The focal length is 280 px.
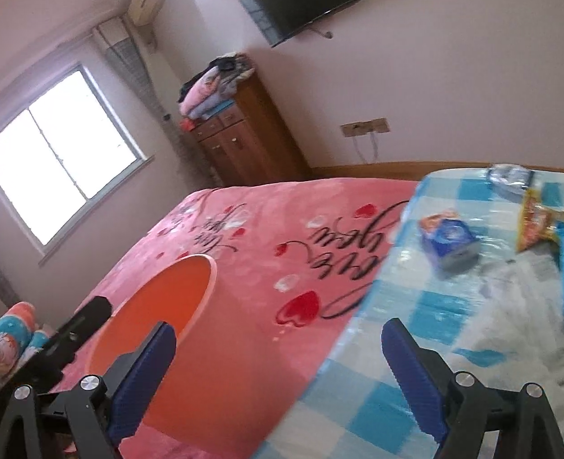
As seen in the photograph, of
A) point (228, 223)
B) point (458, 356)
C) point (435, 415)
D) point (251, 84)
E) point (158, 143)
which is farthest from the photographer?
point (158, 143)

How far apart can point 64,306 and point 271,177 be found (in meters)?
2.303

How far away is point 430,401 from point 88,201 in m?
2.901

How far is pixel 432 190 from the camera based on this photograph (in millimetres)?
389

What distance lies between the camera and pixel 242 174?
239.0 cm

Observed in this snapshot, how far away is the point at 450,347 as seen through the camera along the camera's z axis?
0.207 metres

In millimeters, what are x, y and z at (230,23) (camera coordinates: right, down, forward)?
(-372, -1501, 1580)

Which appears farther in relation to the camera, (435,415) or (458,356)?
(458,356)

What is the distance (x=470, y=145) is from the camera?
3.834 feet

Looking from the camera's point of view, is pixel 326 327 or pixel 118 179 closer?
pixel 326 327

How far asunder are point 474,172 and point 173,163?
2.735 meters

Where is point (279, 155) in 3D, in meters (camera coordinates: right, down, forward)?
(-0.019, -0.559, 2.039)

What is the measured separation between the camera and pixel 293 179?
214.4cm

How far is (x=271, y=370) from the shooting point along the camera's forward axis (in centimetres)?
28.3

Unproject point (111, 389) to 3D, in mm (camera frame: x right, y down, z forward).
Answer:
(-54, 49, 64)

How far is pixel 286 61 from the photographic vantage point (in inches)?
62.76

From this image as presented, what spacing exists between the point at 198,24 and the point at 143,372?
2.494 metres

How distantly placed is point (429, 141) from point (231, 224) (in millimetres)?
1178

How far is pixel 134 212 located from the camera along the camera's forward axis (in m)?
2.430

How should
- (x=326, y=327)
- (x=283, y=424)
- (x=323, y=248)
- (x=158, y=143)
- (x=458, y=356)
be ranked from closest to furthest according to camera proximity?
(x=458, y=356) → (x=283, y=424) → (x=326, y=327) → (x=323, y=248) → (x=158, y=143)

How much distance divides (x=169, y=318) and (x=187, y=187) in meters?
2.582

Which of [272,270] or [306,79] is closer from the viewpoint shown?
[272,270]

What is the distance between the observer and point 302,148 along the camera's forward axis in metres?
2.124
